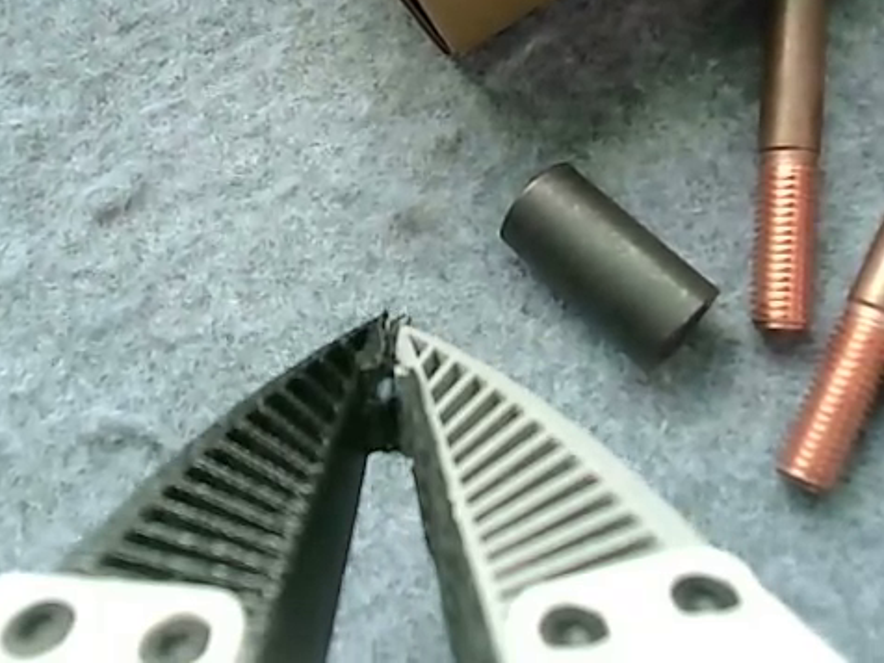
<question>Let's figure out how wide the sleeve at pixel <613, 259> is. No need to be exact.</question>
<answer>17 mm.</answer>
<question>The sleeve at pixel <613, 259> — how long is it? No need to be exact.</question>
<answer>35 mm.</answer>
